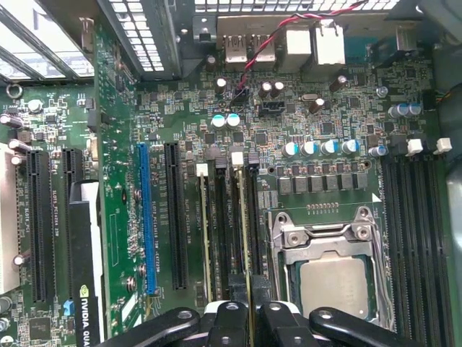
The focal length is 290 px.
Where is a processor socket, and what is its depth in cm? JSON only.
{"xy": [332, 267], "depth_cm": 18.1}
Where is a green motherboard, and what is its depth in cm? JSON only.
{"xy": [325, 123], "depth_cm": 19.2}
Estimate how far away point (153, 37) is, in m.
0.14
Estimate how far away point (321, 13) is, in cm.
16.0
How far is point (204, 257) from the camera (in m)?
0.18
